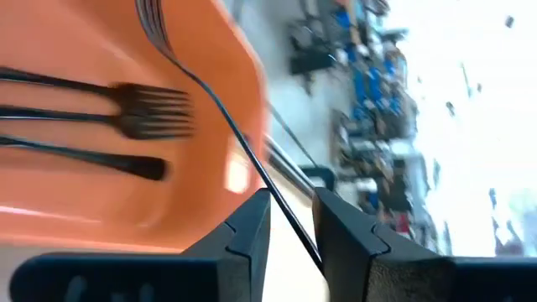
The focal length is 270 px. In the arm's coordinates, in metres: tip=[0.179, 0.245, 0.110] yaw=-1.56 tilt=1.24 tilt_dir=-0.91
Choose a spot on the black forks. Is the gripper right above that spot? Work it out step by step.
Black forks: pixel (127, 110)
Going straight down, the gripper lands at: (89, 208)
Gap right in the picture ~ 0.012 m
Gap up in the picture ~ 0.067 m
Picture right, in the arm's axes = (cos(yaw), sin(yaw)) = (cos(-1.56), sin(-1.56)) = (0.011, -1.000)
Picture up, in the arm's axes = (-sin(yaw), cos(yaw)) = (1.000, 0.011)
Move = gap right * picture right + gap up * picture up = 0.012 * (0.011, -1.000) + 0.067 * (1.000, 0.011) = (0.067, -0.011) m
New position = tip + move = (0.179, 0.245) + (0.067, -0.011) = (0.246, 0.234) m
Length of the move = sqrt(0.067**2 + (-0.011)**2) = 0.068 m
Lined up (within 0.02 m)? 0.068 >= 0.02, so no
